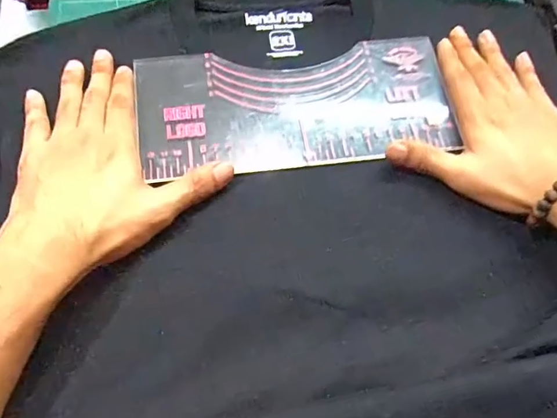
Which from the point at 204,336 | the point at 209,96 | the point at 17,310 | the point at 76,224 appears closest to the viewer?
the point at 17,310

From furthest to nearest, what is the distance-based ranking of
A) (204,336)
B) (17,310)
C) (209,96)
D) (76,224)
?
(209,96) > (204,336) > (76,224) > (17,310)

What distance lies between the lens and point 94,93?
348mm

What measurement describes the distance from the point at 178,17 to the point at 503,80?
0.927 feet

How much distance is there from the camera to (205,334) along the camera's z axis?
0.332 metres

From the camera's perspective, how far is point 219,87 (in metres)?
0.371

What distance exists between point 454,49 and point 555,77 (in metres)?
0.111

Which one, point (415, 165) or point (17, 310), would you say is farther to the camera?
point (415, 165)

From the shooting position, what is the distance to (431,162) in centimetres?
33.7

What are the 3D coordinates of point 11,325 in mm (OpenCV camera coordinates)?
(-144, 63, 245)

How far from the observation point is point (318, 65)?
392mm

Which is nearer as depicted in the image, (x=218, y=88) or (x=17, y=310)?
(x=17, y=310)

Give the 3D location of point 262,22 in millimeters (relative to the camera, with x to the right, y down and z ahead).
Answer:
(-14, -168, 407)

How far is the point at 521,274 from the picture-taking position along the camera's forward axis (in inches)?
12.60

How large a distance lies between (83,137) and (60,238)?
0.084 m

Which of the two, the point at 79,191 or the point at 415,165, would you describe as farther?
the point at 415,165

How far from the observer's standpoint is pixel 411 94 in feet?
1.255

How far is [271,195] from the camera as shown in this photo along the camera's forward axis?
350 mm

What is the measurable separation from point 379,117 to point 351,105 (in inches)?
0.97

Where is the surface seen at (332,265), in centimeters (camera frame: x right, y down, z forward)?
(4.2, 4.4, 35.3)

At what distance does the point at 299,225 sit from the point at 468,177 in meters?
0.131

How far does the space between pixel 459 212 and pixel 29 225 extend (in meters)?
0.292

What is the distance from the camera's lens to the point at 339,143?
35.9 centimetres
